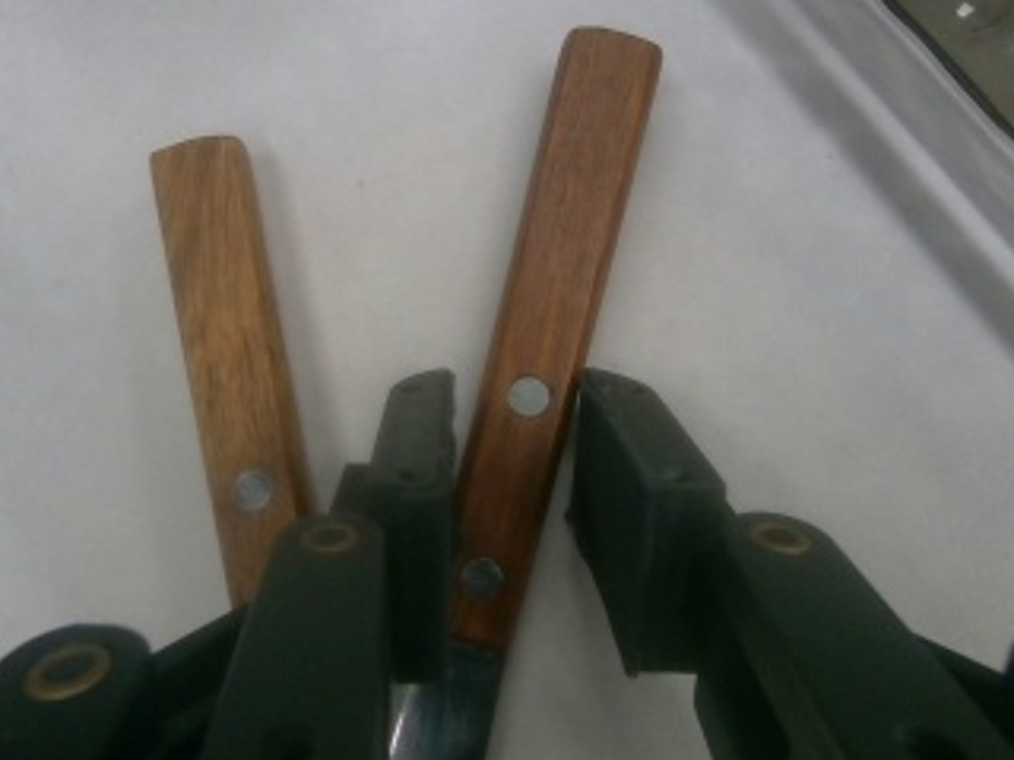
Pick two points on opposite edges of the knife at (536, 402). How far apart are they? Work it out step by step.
True size ≈ 1.2 cm
Edges: (483, 389), (572, 411)
Size in the image = √((572 - 483)² + (411 - 389)²) = 92 px
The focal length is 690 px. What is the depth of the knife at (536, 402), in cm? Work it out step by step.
Distance from the camera = focal length · true size / size in the image = 690 · 1.2 / 92 = 9.0 cm
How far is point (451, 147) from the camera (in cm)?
12.4
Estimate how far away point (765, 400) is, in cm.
11.2
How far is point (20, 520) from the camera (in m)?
0.12
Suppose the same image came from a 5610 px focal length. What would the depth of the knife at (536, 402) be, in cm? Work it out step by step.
Distance from the camera = focal length · true size / size in the image = 5610 · 1.2 / 92 = 73.2 cm
